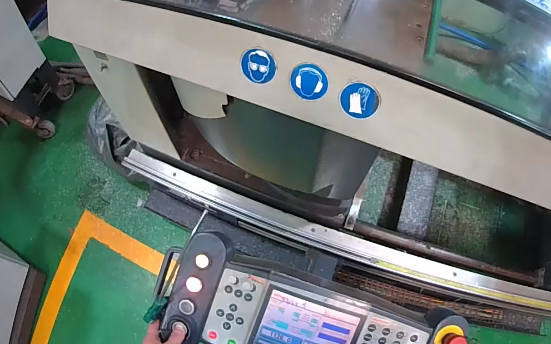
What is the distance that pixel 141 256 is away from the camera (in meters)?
1.536

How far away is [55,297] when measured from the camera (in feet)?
4.898

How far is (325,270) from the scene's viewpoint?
36.98 inches

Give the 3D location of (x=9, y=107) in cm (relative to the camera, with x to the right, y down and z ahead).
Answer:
(-174.0, -35.7, 168.7)

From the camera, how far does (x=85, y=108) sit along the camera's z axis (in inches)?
78.16

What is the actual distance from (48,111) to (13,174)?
0.545m

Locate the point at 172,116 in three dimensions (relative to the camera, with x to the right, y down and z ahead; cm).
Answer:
(-37.4, -19.3, 118.4)

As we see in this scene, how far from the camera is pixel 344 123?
0.412m

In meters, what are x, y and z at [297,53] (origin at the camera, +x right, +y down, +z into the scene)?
(0.023, -0.139, 0.386)

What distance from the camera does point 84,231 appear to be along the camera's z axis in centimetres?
162.9

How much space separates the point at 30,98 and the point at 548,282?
269.9 centimetres

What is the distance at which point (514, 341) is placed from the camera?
1296mm

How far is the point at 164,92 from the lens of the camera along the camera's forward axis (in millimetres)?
1099

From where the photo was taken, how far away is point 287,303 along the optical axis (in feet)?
1.833

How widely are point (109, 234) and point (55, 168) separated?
64.2cm
